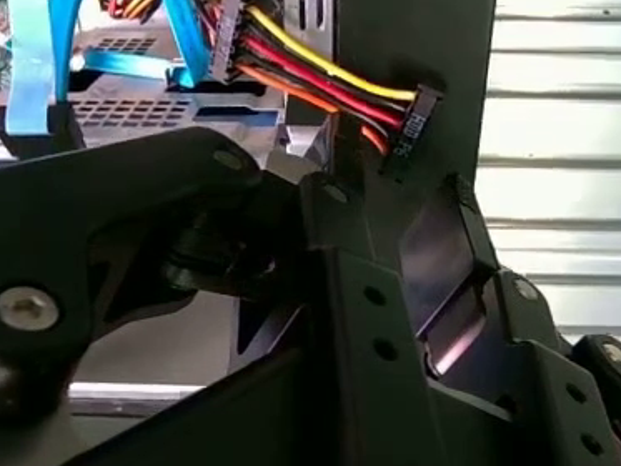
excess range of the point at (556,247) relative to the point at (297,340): 29.3 centimetres
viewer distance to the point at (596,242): 38.2 centimetres
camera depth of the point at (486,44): 15.0 centimetres
